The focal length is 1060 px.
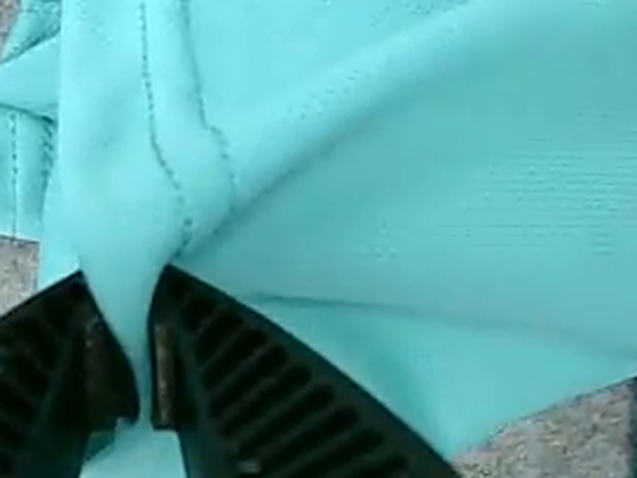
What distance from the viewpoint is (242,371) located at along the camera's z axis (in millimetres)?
111

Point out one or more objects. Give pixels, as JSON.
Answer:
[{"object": "teal shirt", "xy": [467, 104]}]

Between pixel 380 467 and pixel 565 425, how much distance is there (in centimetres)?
14.7

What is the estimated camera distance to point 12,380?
10.7 cm

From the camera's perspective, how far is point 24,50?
18.4 centimetres

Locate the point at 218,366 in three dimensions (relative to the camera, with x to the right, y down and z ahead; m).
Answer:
(-0.010, 0.013, 0.113)

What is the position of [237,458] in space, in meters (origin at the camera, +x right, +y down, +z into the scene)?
(-0.007, 0.020, 0.099)

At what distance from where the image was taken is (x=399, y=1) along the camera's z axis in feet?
0.55

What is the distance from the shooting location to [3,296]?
8.23 inches

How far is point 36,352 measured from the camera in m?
0.11

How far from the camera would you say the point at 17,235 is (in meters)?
0.20

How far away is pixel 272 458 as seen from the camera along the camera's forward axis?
9.9cm
